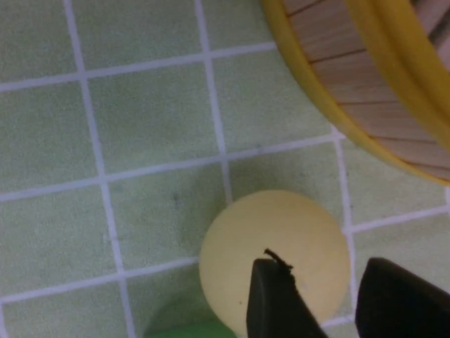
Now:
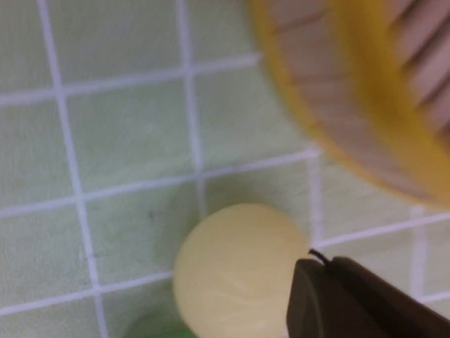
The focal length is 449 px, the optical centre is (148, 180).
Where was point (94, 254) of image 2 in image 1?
[116, 238]
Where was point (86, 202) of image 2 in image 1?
[110, 183]
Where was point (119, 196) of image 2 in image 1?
[142, 178]
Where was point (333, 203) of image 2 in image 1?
[359, 187]
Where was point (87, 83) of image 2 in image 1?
[111, 64]
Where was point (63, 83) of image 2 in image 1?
[86, 67]
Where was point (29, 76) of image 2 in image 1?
[54, 56]
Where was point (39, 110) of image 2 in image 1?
[63, 91]
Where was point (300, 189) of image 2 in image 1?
[325, 172]
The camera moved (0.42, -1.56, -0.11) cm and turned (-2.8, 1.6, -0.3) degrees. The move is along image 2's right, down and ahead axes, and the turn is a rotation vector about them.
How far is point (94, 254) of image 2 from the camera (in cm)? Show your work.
Match in image 1: (116, 238)
Lens distortion: small
Without the rotation = (116, 238) rotated by (2.8, -1.6, 0.3) degrees = (103, 216)
Disparity in y = 216 - 254 = -38 px
Pixels from centre = 216 - 180 = 36 px
Depth = (focal length × move down - pixels from centre × move ahead) / disparity = (449 × (-1.56) - 36 × (-0.11)) / (-38) = (-700.44 - (-3.96)) / (-38) = -696.48 / (-38) = 18.3 cm
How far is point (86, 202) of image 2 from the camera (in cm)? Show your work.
Match in image 1: (110, 183)
Lens distortion: small
Without the rotation = (110, 183) rotated by (2.8, -1.6, 0.3) degrees = (97, 161)
Disparity in y = 161 - 202 = -41 px
Pixels from centre = 161 - 180 = -19 px
Depth = (focal length × move down - pixels from centre × move ahead) / disparity = (449 × (-1.56) - (-19) × (-0.11)) / (-41) = (-700.44 - 2.09) / (-41) = -702.53 / (-41) = 17.1 cm
